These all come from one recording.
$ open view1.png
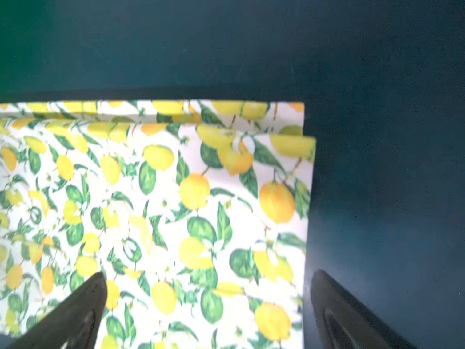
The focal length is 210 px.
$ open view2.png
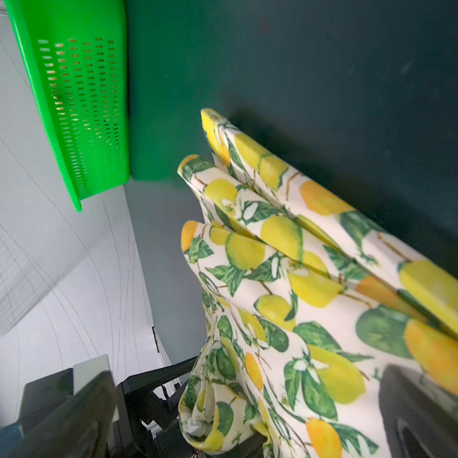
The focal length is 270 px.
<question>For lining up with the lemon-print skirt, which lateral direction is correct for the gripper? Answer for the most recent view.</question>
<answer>Right</answer>
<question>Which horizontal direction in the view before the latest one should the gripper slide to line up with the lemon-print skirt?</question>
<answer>Left</answer>
